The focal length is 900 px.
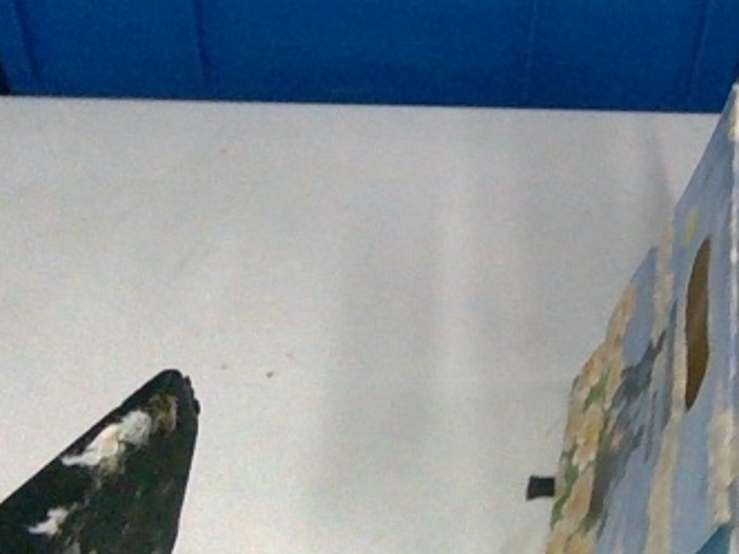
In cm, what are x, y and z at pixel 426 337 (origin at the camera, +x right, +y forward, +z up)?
(2.4, 36.6, -2.4)

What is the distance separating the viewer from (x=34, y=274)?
40.0 cm

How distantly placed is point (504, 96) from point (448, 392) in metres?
0.23

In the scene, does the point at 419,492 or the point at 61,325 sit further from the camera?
the point at 61,325

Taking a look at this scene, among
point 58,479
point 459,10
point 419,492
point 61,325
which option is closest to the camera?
point 58,479

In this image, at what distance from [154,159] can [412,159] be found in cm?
12.4

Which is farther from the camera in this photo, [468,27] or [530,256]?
[468,27]

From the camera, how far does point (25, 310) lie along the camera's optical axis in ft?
1.27

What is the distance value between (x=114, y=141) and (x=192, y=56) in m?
0.09

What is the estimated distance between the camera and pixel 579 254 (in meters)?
0.39

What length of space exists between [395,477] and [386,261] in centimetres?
10.5

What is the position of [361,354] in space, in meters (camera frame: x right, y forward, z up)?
(-0.002, 0.362, -0.030)

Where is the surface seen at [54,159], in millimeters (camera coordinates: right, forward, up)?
(-148, 447, 58)

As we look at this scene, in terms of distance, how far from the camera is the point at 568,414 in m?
0.33

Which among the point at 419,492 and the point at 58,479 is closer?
the point at 58,479

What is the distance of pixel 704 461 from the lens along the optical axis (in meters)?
0.17

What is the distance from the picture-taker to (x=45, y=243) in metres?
0.41

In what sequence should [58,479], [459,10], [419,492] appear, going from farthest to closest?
[459,10]
[419,492]
[58,479]

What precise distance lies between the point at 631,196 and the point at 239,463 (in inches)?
8.37

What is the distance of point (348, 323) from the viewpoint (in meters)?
0.37

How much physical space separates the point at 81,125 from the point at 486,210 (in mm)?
206

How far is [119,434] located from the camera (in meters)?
0.09

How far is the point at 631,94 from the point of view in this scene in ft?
1.68
